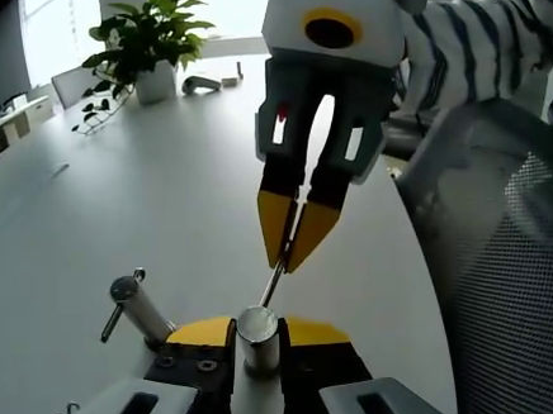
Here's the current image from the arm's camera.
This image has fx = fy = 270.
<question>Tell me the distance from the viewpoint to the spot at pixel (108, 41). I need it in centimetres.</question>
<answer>59.5 centimetres</answer>
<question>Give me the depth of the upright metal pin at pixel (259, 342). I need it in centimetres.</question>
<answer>11.3 centimetres</answer>
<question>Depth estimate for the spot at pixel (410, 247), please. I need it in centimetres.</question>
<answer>23.8 centimetres</answer>
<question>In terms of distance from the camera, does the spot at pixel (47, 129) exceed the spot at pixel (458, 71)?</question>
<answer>Yes</answer>
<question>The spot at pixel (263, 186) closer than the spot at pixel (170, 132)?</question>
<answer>Yes</answer>
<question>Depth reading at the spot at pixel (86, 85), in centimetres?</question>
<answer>121.0 centimetres</answer>
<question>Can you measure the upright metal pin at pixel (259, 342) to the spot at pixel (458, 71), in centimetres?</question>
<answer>23.3 centimetres</answer>
